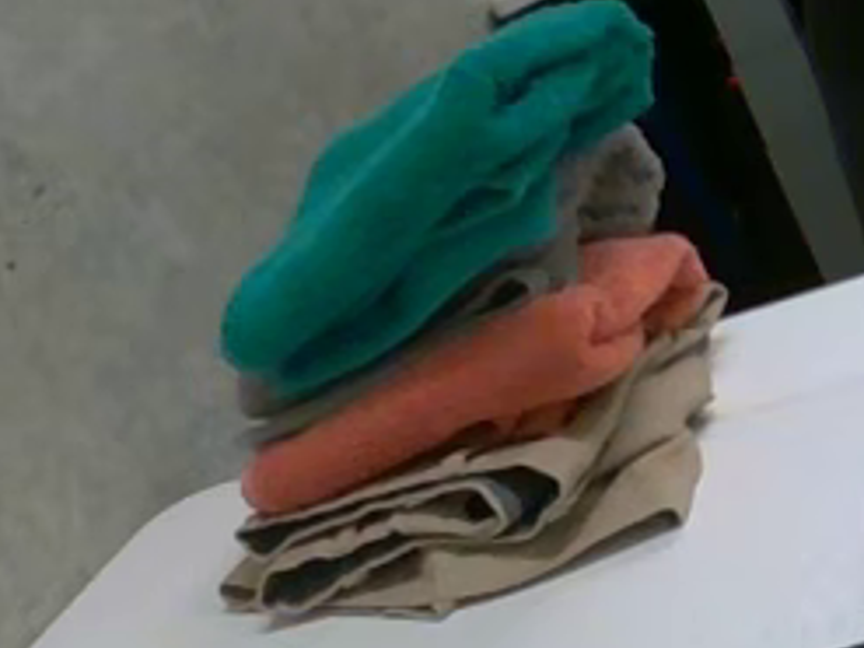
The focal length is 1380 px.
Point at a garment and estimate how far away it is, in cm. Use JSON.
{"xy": [610, 183], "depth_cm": 66.7}
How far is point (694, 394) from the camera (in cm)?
64.9
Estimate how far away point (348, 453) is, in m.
0.648
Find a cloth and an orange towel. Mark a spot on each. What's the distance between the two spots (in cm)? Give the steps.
Cloth: at (425, 194), depth ≈ 56.1 cm
Orange towel: at (515, 369), depth ≈ 58.8 cm
Offset in the image plane ≈ 8.3 cm
Depth offset = 58.8 − 56.1 = 2.7 cm
Distance = √(offset in the image plane² + depth offset²) = √(8.3² + 2.7²) = 8.7 cm
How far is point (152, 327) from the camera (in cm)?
108.4
